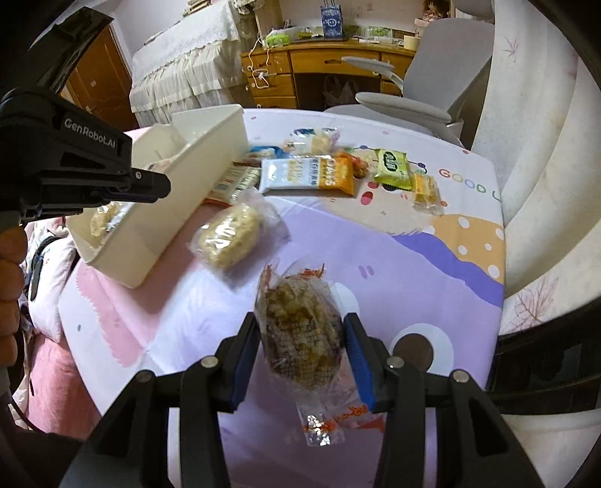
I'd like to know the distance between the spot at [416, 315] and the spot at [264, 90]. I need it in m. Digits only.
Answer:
1.481
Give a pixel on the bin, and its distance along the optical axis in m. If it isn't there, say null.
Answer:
[196, 165], 0.265 m
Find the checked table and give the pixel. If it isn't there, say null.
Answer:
null
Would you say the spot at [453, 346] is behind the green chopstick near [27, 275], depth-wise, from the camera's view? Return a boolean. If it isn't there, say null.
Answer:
null
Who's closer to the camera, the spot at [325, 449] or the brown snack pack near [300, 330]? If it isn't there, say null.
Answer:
brown snack pack near [300, 330]
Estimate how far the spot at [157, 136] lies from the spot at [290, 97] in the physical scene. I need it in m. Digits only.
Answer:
1.053
